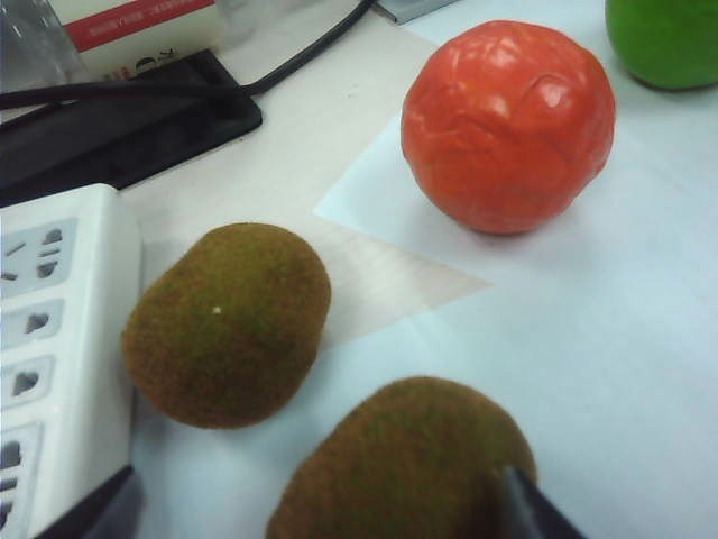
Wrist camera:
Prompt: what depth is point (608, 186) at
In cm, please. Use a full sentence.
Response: The range from the camera to point (608, 186) is 22.3 cm.

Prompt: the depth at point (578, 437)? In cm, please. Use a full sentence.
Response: Looking through the camera, point (578, 437) is about 16.1 cm away.

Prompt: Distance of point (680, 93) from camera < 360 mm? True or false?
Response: true

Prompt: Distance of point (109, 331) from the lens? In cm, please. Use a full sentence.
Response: From where the picture was taken, point (109, 331) is about 17.8 cm away.

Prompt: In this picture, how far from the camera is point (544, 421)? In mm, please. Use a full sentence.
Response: From the lens, point (544, 421) is about 165 mm away.

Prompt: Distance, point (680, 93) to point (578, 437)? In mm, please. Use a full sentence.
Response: Measured in 3D, the distance from point (680, 93) to point (578, 437) is 190 mm.

